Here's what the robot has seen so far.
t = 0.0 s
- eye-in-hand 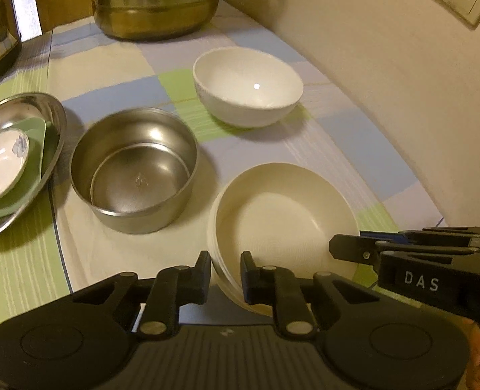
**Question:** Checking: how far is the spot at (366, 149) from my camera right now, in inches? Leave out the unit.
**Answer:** 12.7

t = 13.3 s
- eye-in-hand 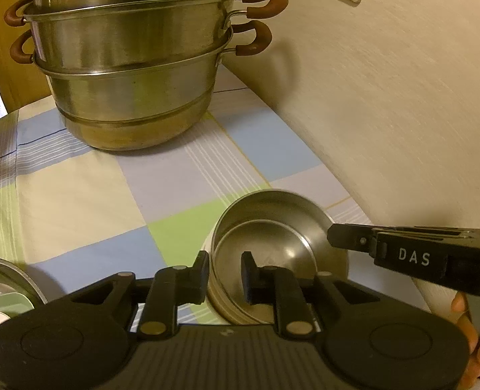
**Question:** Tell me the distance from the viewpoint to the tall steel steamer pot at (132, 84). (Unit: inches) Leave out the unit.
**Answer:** 8.9

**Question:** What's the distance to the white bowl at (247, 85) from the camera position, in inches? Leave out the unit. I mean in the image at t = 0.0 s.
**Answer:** 11.3

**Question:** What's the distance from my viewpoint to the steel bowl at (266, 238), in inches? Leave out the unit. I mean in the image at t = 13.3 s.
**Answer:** 8.5

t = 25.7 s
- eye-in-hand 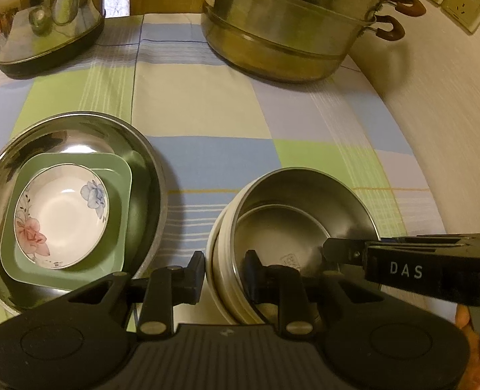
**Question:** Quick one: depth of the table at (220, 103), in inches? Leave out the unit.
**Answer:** 12.1

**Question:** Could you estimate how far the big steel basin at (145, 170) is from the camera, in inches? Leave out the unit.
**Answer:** 8.4

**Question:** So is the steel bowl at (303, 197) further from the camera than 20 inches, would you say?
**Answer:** No

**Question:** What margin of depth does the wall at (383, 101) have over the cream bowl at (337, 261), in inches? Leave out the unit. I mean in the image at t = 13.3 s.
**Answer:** 3.4

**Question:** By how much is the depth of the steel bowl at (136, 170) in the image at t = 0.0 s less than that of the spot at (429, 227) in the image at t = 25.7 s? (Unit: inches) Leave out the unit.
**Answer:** 3.0

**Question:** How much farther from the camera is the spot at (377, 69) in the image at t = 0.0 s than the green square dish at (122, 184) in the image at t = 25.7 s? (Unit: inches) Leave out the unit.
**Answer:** 4.1

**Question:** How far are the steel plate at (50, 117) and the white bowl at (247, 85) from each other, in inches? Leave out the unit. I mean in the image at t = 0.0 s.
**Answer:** 9.6

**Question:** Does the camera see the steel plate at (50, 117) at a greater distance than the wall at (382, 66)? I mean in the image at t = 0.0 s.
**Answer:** No

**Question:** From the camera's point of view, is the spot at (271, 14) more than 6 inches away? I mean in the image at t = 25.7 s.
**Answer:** Yes

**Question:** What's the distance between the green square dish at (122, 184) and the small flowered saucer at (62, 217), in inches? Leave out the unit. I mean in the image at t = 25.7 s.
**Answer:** 2.7

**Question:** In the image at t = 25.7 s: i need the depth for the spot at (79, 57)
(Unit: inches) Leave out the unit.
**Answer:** 11.7

